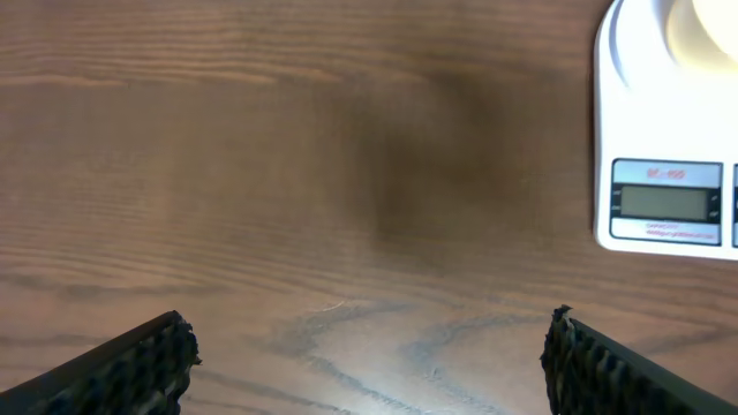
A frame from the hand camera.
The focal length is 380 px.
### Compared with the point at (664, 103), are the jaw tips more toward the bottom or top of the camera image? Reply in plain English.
The jaw tips are nearer the bottom of the camera image than the point at (664, 103).

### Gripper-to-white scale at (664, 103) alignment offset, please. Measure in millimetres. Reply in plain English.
The end effector points straight at the white scale after shifting 195 mm to the right and 26 mm up.

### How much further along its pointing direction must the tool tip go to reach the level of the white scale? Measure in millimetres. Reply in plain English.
The forward offset of the white scale from the gripper's fingertips along the gripper's axis is 181 mm.

